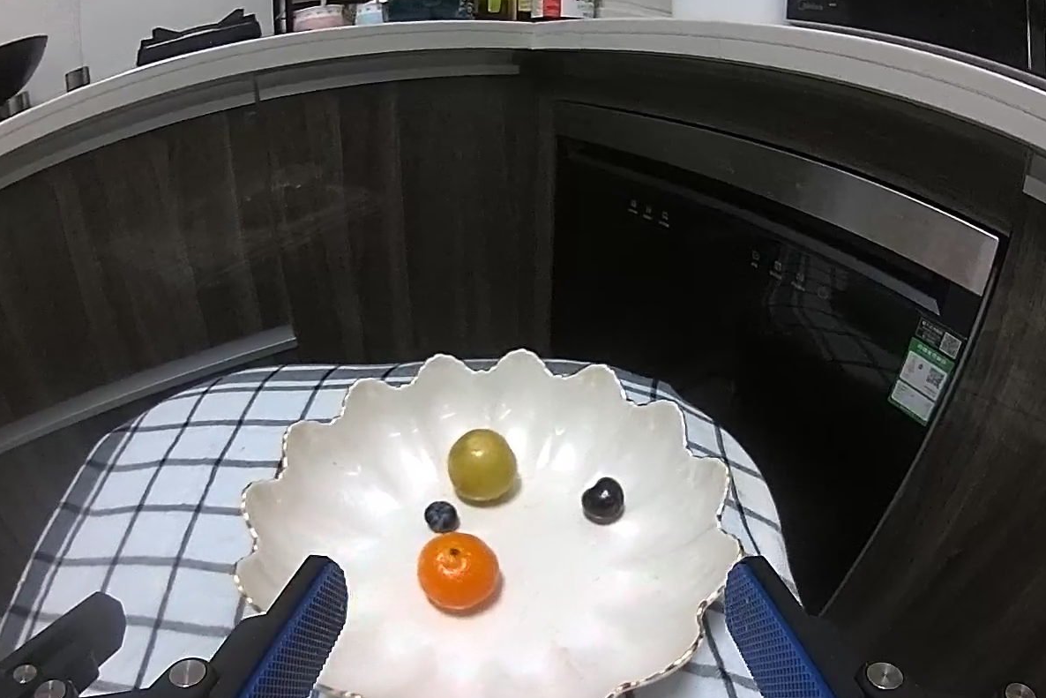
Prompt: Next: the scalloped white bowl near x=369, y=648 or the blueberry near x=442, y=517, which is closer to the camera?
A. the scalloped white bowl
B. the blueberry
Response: A

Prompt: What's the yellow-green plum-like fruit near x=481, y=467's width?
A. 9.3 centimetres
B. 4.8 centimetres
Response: B

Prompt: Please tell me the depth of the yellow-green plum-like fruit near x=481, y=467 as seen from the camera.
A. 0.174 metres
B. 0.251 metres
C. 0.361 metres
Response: C

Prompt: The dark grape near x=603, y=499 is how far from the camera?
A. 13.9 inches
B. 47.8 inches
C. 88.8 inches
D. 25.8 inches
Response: A

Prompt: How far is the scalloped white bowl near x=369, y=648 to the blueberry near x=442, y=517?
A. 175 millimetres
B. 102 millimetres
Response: B

